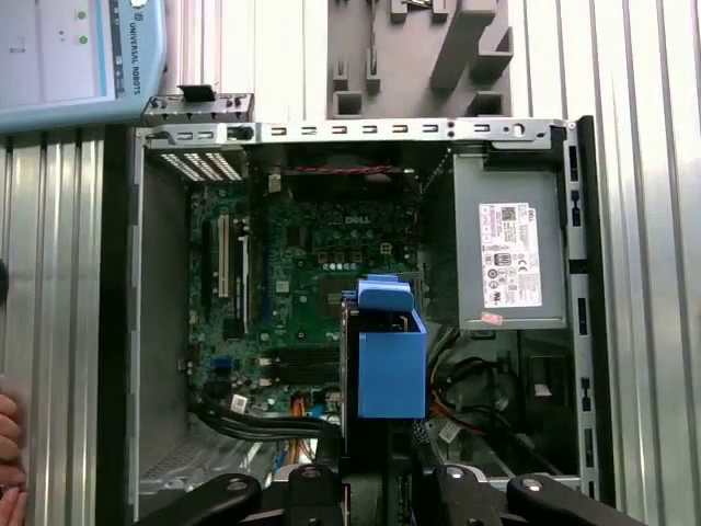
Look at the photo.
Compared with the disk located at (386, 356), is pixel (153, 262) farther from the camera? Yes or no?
yes
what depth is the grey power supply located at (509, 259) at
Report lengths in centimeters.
In this image, the depth of the grey power supply located at (509, 259) is roughly 32.0 centimeters.
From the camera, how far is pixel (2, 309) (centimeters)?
Pixel (2, 309) lies at roughly 47.7 centimeters from the camera.
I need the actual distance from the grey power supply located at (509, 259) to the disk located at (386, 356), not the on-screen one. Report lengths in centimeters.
Between the grey power supply located at (509, 259) and the disk located at (386, 356), the distance is 22.6 centimeters.
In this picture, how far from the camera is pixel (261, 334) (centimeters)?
In camera coordinates, pixel (261, 334) has a depth of 45.5 centimeters.
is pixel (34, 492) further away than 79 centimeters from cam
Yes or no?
no
